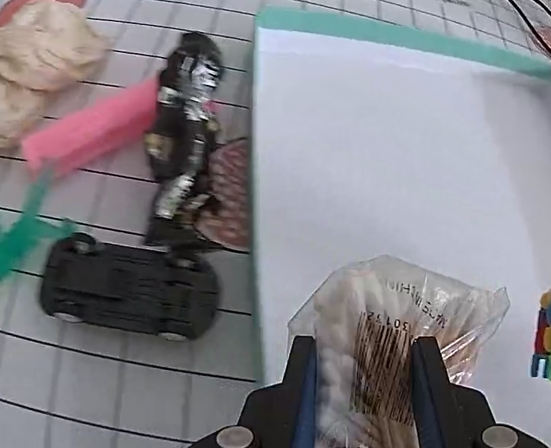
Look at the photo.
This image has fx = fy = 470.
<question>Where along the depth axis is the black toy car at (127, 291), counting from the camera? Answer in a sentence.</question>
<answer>The camera is 17.6 centimeters from the black toy car at (127, 291).</answer>
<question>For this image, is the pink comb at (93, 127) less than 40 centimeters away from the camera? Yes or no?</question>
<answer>yes</answer>
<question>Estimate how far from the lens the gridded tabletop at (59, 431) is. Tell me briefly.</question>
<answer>16.7 centimeters, roughly.</answer>
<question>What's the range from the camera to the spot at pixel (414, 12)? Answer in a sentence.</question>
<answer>The spot at pixel (414, 12) sits about 34.1 centimeters away.</answer>
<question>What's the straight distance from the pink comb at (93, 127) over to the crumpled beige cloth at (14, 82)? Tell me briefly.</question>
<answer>Roughly 6.0 centimeters in a straight line.</answer>
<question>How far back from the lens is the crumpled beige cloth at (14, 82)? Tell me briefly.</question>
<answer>Maybe 21.3 centimeters.</answer>
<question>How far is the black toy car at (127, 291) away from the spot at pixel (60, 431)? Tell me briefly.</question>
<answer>Somewhere around 6.9 centimeters.</answer>
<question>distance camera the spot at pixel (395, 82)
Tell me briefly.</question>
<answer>Around 28.8 centimeters.</answer>
